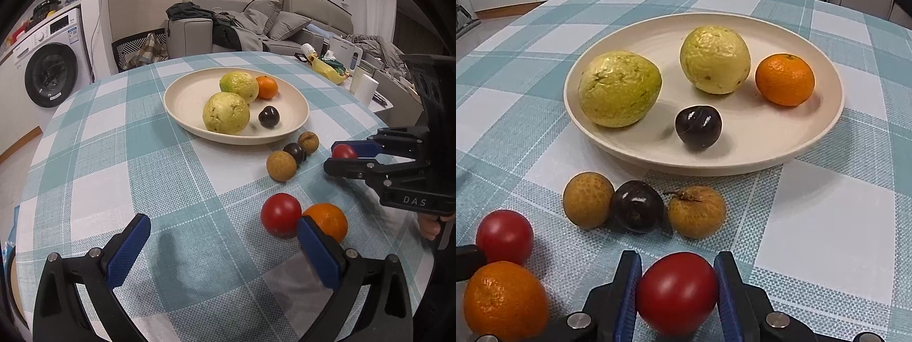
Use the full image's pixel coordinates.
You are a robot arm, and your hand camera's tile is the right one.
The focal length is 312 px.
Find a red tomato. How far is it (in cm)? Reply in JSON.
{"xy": [676, 294], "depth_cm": 9.8}
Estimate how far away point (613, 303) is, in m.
0.09
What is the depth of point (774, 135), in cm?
18.9
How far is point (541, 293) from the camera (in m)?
0.12
